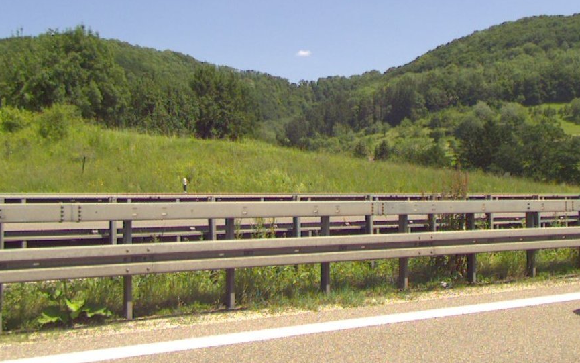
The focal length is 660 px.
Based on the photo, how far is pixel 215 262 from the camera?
23.5 ft

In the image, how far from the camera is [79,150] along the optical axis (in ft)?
102

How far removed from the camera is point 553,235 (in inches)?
409

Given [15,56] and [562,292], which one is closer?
[562,292]

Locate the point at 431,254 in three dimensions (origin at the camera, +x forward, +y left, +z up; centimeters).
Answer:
(1006, -211, -105)

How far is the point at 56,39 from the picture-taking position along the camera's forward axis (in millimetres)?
54649

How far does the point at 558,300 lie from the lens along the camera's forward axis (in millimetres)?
7933

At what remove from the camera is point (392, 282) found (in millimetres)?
9032

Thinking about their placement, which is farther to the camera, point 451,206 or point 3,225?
point 451,206

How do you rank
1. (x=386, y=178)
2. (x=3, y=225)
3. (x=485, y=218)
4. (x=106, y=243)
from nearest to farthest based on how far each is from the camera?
(x=106, y=243) → (x=3, y=225) → (x=485, y=218) → (x=386, y=178)

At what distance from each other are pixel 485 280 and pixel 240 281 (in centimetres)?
373

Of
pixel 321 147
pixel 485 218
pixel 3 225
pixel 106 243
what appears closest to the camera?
pixel 106 243

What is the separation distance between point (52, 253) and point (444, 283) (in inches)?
216

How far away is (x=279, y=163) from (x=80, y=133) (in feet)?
34.6

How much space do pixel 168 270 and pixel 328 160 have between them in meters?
30.2

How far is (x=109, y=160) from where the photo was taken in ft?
101

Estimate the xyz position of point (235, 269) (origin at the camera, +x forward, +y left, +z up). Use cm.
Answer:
(806, 67, -103)

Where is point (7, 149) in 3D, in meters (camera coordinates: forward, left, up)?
(29.49, 12.91, 1.38)

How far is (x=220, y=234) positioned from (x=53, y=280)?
1971 mm

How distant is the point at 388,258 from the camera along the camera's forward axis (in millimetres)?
10313

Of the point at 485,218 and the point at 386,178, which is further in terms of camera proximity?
the point at 386,178

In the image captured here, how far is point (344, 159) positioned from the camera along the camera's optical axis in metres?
38.4

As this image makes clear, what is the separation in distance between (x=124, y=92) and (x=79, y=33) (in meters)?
6.46
